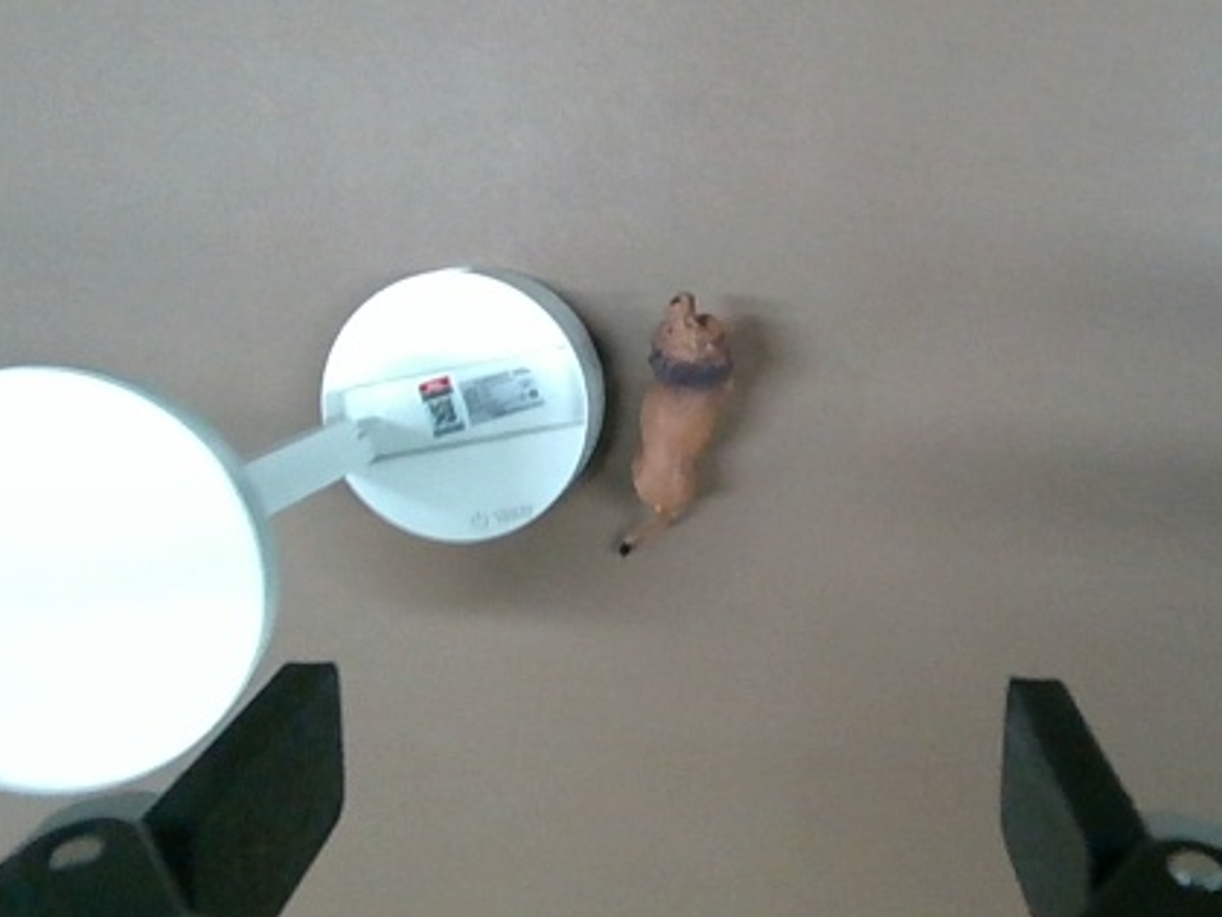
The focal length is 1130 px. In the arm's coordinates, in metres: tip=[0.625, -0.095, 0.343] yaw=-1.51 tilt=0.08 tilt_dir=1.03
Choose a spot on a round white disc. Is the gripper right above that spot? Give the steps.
Round white disc: at (48, 595)
Where the gripper would land: (774, 420)
Error right in the image ≈ -0.185 m
Error up in the image ≈ -0.016 m
Image right, in the arm's axes = (cos(yaw), sin(yaw)) = (cos(-1.51), sin(-1.51)) = (0.061, -0.998)
Image up, in the arm's axes = (-sin(yaw), cos(yaw)) = (0.998, 0.061)
Move = error right × image right + error up × image up = -0.185 × (0.061, -0.998) + (-0.016) × (0.998, 0.061) = (-0.027, 0.184) m
Target = tip + move = (0.625, -0.095) + (-0.027, 0.184) = (0.598, 0.089) m
Length of the move = √((-0.027)² + 0.184²) = 0.186 m
Lined up (within 0.02 m)? 0.186 ≥ 0.02, so no
